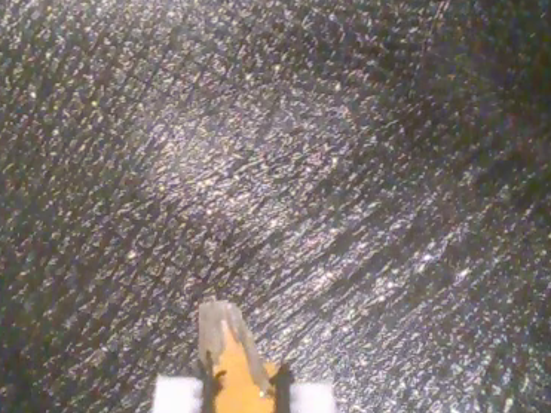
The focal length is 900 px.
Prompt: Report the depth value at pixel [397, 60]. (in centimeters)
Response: about 39.6 centimeters

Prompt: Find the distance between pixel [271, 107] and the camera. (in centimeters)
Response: about 38.8 centimeters

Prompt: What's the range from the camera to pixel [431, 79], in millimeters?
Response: about 398 millimeters

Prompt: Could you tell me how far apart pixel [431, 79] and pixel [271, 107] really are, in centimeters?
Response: about 7.2 centimeters

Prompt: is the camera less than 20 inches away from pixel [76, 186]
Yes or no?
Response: yes

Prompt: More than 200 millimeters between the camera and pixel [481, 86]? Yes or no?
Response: yes

